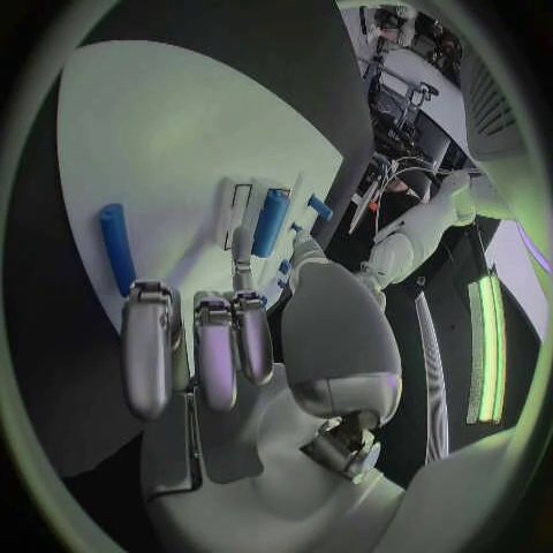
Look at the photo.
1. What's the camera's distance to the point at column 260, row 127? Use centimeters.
Looks like 10.7 cm.
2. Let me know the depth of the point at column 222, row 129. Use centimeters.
Somewhere near 8.7 cm.
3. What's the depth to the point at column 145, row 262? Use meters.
About 0.093 m from the camera.
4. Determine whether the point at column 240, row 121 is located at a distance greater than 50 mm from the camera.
Yes.
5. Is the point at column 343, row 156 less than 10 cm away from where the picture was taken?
No.
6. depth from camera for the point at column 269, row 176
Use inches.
5.9 in.
